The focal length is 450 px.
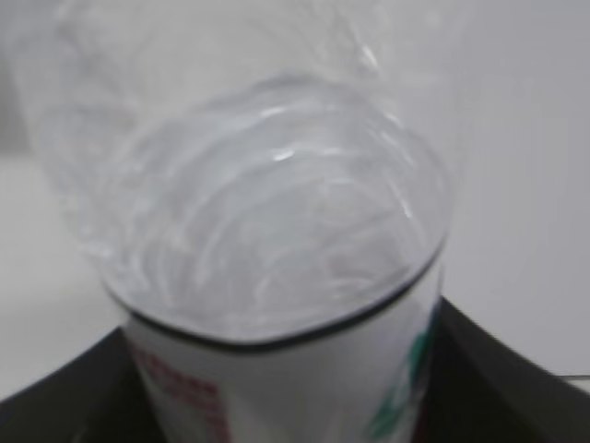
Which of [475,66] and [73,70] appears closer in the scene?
[73,70]

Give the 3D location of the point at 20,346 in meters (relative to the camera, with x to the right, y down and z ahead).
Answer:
(-0.111, 0.057, 0.183)

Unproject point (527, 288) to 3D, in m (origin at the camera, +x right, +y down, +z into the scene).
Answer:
(0.156, 0.057, 0.309)

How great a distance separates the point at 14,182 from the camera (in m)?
0.202

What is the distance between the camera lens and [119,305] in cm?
21.0

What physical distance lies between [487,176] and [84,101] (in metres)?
0.263

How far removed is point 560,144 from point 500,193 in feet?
0.159

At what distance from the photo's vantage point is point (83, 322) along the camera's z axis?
0.201m

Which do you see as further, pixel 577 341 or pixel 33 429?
pixel 577 341

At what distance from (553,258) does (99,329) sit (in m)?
0.273

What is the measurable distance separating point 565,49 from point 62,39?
293 mm

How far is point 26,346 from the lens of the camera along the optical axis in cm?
18.4

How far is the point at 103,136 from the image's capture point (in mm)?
238

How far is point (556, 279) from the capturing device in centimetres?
29.7

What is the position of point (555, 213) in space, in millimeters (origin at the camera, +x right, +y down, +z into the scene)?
(167, 6, 295)

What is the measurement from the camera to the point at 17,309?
0.187 m

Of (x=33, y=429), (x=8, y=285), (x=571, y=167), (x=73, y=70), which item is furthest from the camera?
(x=571, y=167)

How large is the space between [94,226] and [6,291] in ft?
0.153

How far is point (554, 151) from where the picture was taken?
0.292m

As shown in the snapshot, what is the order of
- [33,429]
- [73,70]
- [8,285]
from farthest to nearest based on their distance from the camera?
[73,70]
[8,285]
[33,429]

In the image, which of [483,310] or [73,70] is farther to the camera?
[483,310]

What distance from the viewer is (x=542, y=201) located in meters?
0.299

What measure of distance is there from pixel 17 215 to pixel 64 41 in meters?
0.101
